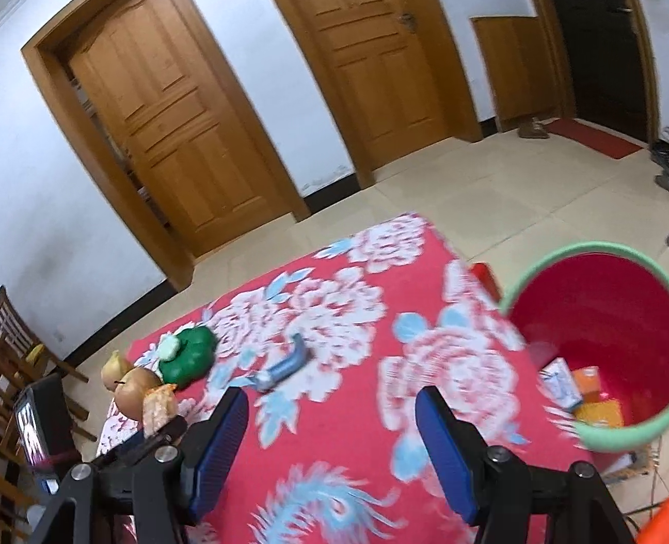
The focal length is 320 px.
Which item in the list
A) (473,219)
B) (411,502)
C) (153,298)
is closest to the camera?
(411,502)

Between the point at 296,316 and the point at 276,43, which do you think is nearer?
the point at 296,316

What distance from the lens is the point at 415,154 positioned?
82.23 inches

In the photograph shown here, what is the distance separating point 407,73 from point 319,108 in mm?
759

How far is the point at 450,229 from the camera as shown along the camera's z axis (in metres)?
1.314

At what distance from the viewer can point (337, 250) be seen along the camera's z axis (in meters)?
0.444

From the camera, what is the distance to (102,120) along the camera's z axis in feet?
4.864

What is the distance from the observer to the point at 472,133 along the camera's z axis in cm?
191.9

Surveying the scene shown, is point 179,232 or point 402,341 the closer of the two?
point 402,341

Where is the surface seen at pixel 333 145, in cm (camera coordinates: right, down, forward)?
(-0.6, -74.0, 174.6)

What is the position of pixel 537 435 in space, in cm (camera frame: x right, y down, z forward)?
(14.4, 10.9, 16.7)

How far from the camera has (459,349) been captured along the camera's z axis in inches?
9.88

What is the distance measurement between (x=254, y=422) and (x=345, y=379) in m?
0.099

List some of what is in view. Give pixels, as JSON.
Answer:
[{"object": "red bin", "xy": [603, 334]}]

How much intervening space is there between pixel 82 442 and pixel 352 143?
2.369m

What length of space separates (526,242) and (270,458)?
3.910ft

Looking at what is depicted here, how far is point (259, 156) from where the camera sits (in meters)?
1.809

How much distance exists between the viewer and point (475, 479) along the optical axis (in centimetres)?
6.1
